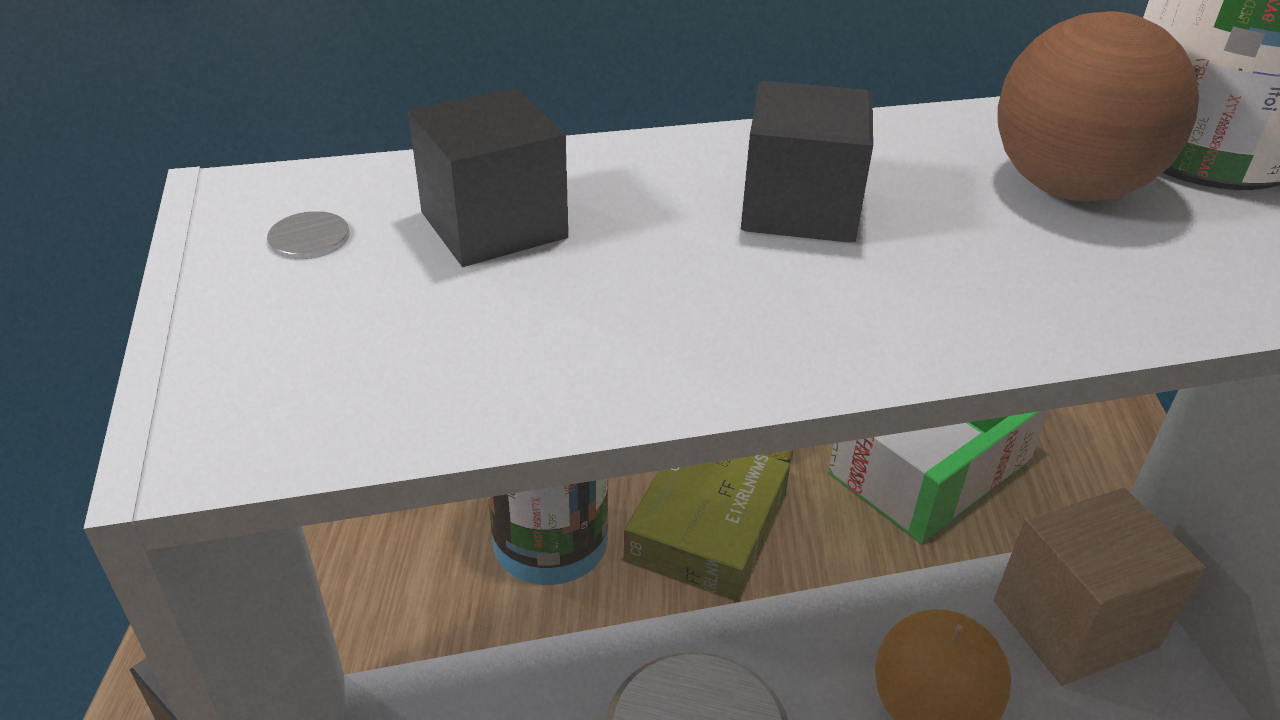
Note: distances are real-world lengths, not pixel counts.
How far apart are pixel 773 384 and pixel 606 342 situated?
0.045 m

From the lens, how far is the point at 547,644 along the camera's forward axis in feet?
1.750

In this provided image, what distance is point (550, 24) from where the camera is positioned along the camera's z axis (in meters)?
2.857

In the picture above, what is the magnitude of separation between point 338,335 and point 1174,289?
0.765ft

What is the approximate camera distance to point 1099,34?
29.5cm

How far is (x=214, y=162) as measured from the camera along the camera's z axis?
2.222 meters

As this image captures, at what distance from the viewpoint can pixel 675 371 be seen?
26.0 centimetres

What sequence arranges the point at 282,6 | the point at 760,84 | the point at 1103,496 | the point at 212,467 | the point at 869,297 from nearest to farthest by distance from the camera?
the point at 212,467 → the point at 869,297 → the point at 760,84 → the point at 1103,496 → the point at 282,6

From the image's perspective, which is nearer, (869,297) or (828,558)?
(869,297)

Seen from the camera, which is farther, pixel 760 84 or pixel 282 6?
pixel 282 6

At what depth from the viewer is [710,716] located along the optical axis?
0.465 meters

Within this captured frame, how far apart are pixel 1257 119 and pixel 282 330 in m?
0.297

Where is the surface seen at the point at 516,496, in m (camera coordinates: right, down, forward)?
(-0.064, 0.071, 0.533)

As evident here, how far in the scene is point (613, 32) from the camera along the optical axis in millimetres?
2822

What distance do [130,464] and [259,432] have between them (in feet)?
0.092

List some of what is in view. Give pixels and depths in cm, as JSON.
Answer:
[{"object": "cube", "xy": [808, 161], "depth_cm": 29.2}, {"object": "ball", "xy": [1098, 106], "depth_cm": 29.1}]

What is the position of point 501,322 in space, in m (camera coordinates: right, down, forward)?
(-0.037, -0.010, 0.274)

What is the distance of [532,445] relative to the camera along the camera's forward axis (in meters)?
0.238
